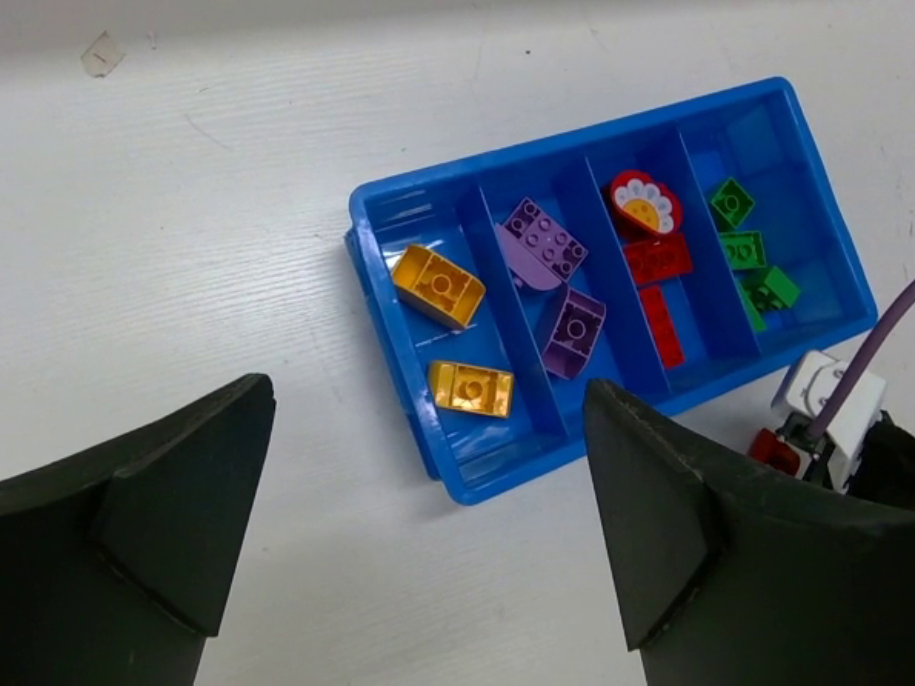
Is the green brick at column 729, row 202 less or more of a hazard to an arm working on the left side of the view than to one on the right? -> less
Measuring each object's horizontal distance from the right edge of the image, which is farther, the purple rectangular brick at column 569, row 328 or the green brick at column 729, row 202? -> the purple rectangular brick
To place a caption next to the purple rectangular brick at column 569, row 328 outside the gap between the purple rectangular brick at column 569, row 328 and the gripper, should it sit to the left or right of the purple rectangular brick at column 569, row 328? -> right
